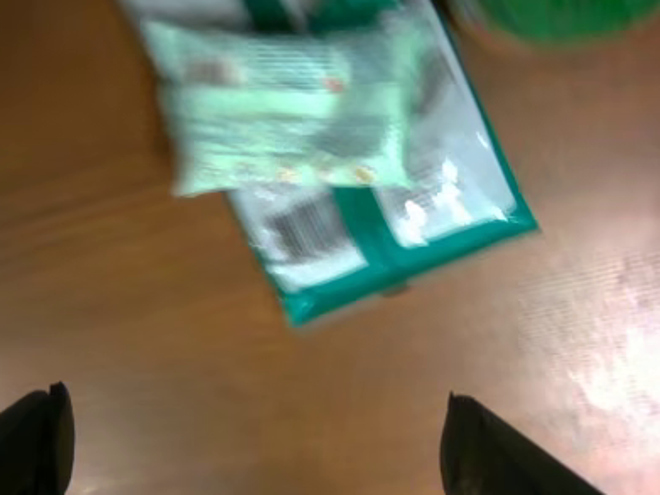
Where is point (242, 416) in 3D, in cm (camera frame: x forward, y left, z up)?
(34.6, 5.6, -10.7)

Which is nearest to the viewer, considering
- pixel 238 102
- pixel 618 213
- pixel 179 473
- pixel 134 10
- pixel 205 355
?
pixel 238 102

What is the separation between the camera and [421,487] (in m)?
0.361

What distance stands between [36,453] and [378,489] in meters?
0.316

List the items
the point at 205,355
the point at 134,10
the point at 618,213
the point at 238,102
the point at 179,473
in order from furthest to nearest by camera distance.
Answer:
the point at 179,473 → the point at 205,355 → the point at 618,213 → the point at 134,10 → the point at 238,102

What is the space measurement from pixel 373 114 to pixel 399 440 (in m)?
0.207

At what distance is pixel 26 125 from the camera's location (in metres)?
0.288

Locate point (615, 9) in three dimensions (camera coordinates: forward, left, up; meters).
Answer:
(0.202, -0.097, 0.083)

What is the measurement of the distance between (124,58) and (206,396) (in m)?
0.208

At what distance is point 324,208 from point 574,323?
0.501 ft

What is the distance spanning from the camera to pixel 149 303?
32.2 cm

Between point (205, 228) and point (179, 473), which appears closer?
point (205, 228)

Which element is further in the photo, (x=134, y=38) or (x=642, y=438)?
(x=642, y=438)

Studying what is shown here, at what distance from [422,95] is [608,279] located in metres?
0.145

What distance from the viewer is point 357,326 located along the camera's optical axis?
0.327m

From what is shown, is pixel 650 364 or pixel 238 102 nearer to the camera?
pixel 238 102

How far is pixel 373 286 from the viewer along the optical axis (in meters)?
0.309

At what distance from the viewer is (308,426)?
13.71 inches

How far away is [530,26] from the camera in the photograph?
20.8 cm

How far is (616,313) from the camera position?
1.063ft

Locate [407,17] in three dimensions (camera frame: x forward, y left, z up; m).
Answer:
(0.250, -0.034, 0.104)

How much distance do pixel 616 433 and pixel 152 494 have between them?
0.956ft

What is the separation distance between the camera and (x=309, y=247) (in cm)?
29.9
